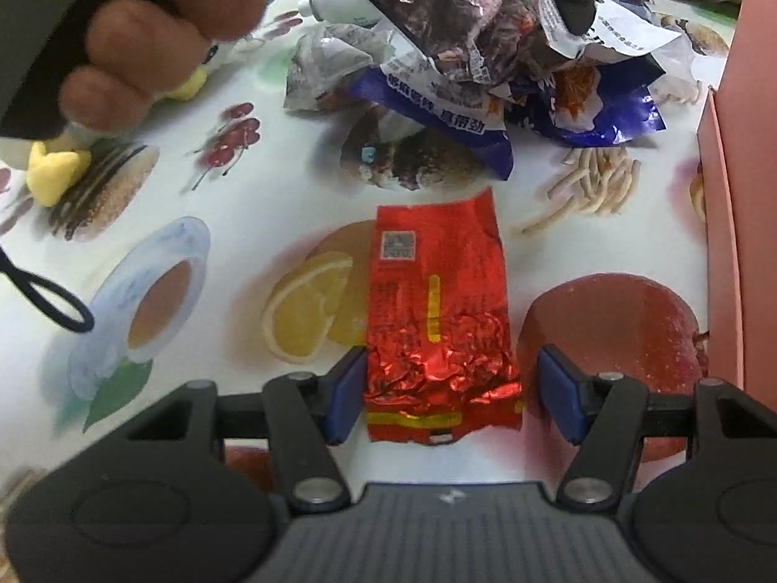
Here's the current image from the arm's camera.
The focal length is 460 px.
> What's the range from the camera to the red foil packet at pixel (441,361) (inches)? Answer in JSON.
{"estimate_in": 5.8}
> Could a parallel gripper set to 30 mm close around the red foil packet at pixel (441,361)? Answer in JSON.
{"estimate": false}
